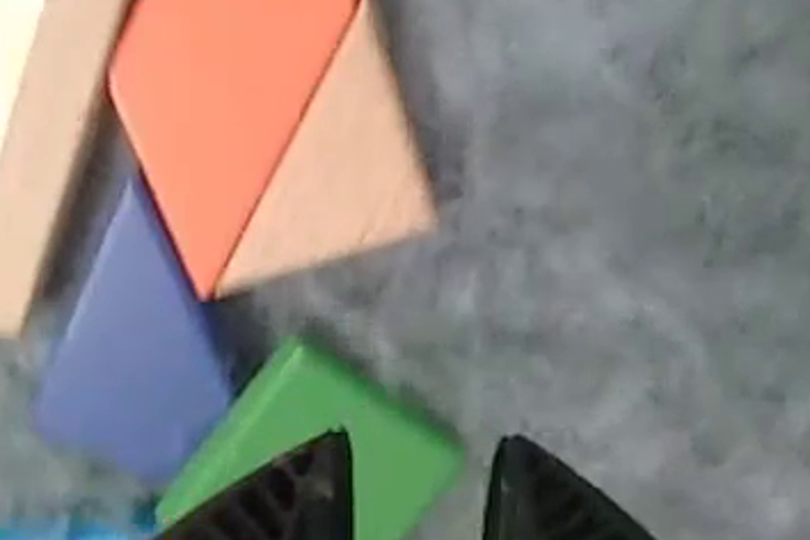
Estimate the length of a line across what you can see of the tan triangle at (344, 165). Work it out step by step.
True span ≈ 2.2 cm
Endpoints: (293, 139), (434, 210)
Apparent span = √((434 - 293)² + (210 - 139)²) = 158 px
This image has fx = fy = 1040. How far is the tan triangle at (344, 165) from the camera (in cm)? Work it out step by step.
Distance = focal length × true span / apparent span = 1040 × 2.2 / 158 = 14.5 cm
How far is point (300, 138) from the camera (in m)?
0.14
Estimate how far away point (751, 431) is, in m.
0.17
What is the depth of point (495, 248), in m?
0.15
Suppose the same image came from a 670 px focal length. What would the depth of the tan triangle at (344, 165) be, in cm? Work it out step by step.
Distance = focal length × true span / apparent span = 670 × 2.2 / 158 = 9.3 cm
